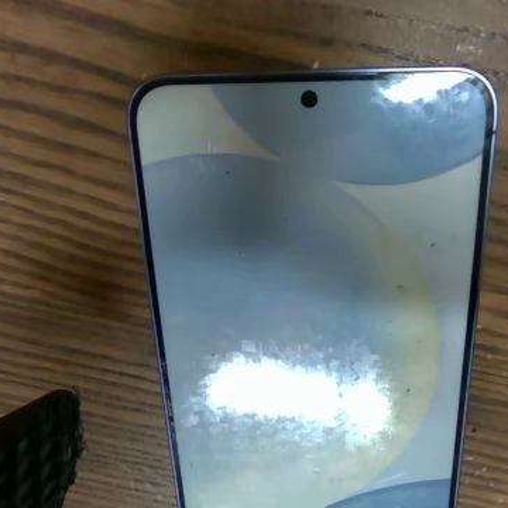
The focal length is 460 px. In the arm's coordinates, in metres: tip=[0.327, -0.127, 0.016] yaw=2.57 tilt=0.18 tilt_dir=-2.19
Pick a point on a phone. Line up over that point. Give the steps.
Phone: at (312, 170)
Spot straight below the gripper: (299, 357)
Gap right in the image ≈ 0.002 m
Gap up in the image ≈ 0.048 m
Image right, in the arm's axes = (cos(yaw), sin(yaw)) = (cos(2.57), sin(2.57)) = (-0.841, 0.541)
Image up, in the arm's axes = (-sin(yaw), cos(yaw)) = (-0.541, -0.841)
Move = gap right × image right + gap up × image up = 0.002 × (-0.841, 0.541) + 0.048 × (-0.541, -0.841) = (-0.028, -0.039) m
Target = tip + move = (0.327, -0.127) + (-0.028, -0.039) = (0.299, -0.166) m
Distance to move = √((-0.028)² + (-0.039)²) = 0.048 m
Lined up before moving (within 0.02 m)? 0.048 ≥ 0.02, so no
